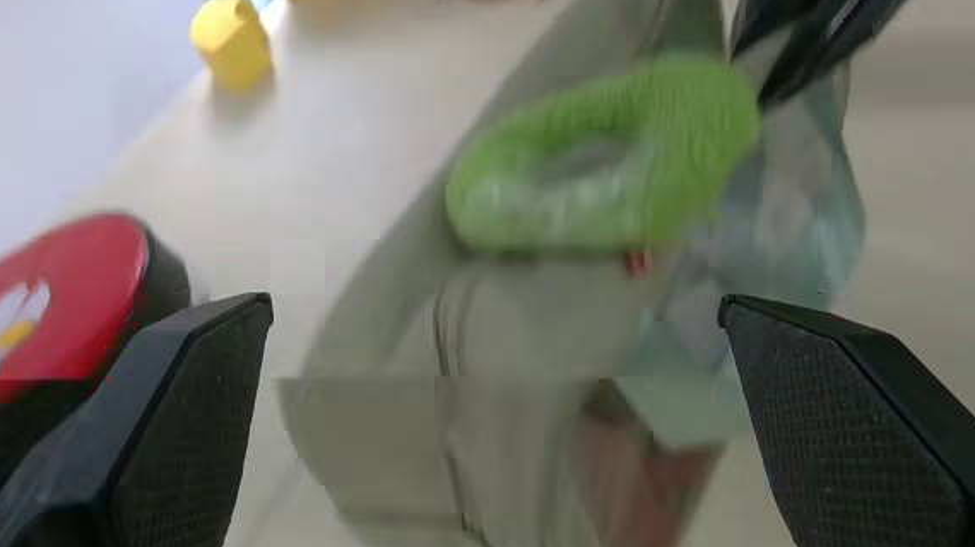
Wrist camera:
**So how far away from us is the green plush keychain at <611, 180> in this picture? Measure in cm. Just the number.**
15.3

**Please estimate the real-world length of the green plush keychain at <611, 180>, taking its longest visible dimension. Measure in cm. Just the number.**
7.5

